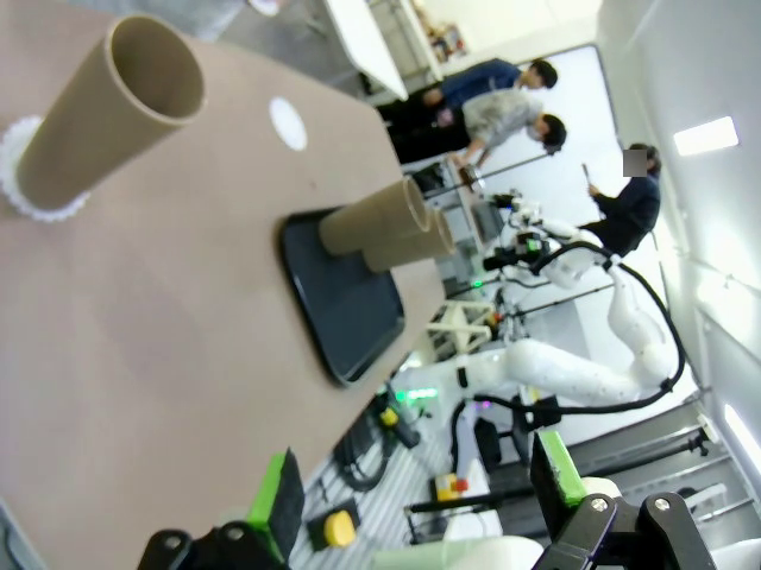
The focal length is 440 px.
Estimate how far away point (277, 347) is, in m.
0.51
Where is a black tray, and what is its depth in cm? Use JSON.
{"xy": [352, 309], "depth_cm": 70.6}
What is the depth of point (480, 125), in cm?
238.7
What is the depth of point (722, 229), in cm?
240.1
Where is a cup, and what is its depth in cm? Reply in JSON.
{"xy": [395, 213], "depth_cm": 61.8}
